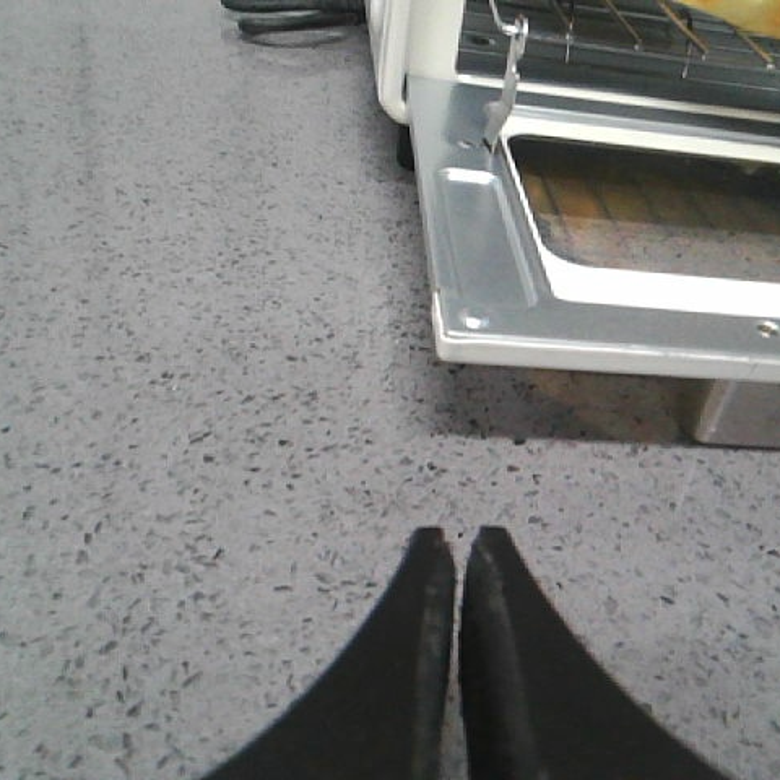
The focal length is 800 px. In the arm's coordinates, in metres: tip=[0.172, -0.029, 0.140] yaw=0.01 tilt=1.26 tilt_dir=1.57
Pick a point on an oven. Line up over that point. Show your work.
Oven: at (717, 236)
Where the gripper would land: (446, 732)
Offset right in the picture ≈ 0.104 m
Offset up in the picture ≈ 0.205 m
Picture right, in the arm's axes = (cos(yaw), sin(yaw)) = (cos(0.01), sin(0.01)) = (1.000, 0.010)
Picture up, in the arm's axes = (-sin(yaw), cos(yaw)) = (-0.010, 1.000)
Move = offset right × picture right + offset up × picture up = 0.104 × (1.000, 0.010) + 0.205 × (-0.010, 1.000) = (0.102, 0.206) m
New position = tip + move = (0.172, -0.029) + (0.102, 0.206) = (0.274, 0.177) m
Distance to move = √(0.102² + 0.206²) = 0.230 m
Lined up before the move (within 0.02 m)? 0.230 ≥ 0.02, so no
